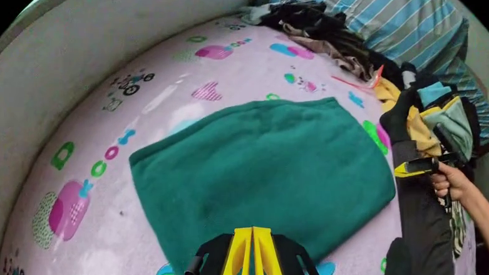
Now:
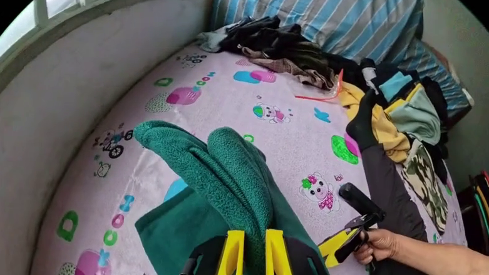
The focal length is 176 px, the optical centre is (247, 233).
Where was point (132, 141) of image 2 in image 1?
[150, 83]
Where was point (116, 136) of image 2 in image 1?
[135, 77]
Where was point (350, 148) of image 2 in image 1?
[381, 138]
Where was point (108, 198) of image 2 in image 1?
[109, 131]
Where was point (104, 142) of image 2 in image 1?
[122, 82]
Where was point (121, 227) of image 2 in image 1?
[113, 159]
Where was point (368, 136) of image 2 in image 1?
[401, 131]
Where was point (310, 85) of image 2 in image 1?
[348, 71]
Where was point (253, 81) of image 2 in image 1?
[289, 54]
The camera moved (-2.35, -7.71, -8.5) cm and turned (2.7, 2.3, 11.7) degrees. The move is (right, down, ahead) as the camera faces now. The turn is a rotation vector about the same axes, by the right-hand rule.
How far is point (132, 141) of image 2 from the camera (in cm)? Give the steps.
In image 1: (150, 83)
Lens distortion: too large to triangulate
Depth ≈ 48.7 cm
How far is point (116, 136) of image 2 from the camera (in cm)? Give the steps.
In image 1: (135, 77)
Lens distortion: too large to triangulate
Depth ≈ 48.4 cm
